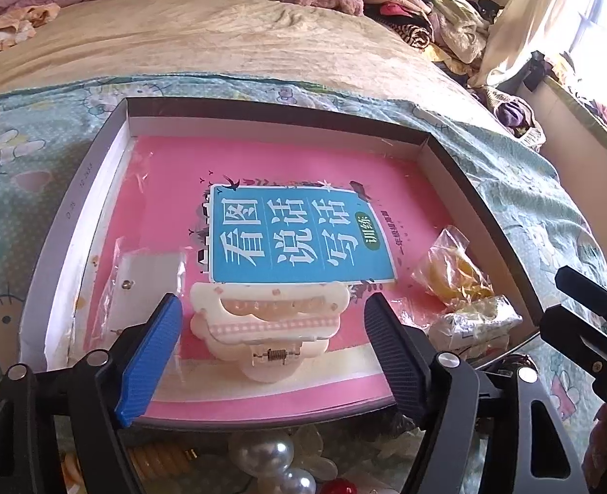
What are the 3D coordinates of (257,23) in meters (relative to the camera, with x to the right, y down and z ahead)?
(-0.100, -0.555, 0.596)

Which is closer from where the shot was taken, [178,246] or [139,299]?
[139,299]

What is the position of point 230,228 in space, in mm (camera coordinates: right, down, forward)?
(-45, -11, 183)

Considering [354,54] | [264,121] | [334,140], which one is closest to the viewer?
[264,121]

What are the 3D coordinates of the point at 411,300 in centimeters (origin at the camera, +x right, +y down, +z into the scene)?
(7.1, 3.6, 18.9)

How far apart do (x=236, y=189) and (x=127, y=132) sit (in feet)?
0.354

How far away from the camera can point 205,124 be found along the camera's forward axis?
0.227 meters

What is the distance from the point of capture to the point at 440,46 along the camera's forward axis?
4.186 ft

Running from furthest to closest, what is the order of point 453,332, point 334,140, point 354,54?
1. point 354,54
2. point 334,140
3. point 453,332

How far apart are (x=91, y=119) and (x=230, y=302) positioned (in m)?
0.238

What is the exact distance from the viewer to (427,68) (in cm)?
71.9

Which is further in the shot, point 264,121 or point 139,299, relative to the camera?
point 264,121

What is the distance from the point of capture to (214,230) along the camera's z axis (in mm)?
179

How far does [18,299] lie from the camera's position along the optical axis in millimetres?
113

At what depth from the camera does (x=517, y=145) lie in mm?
443

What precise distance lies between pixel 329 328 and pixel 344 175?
15.5 centimetres

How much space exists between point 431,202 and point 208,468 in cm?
26.6

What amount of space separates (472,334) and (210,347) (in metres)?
0.140

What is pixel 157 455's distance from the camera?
0.307ft

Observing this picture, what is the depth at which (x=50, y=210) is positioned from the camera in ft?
0.488

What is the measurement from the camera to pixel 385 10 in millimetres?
1176

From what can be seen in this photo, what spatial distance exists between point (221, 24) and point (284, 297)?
2.192 ft

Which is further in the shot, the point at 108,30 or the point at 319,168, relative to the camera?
the point at 108,30
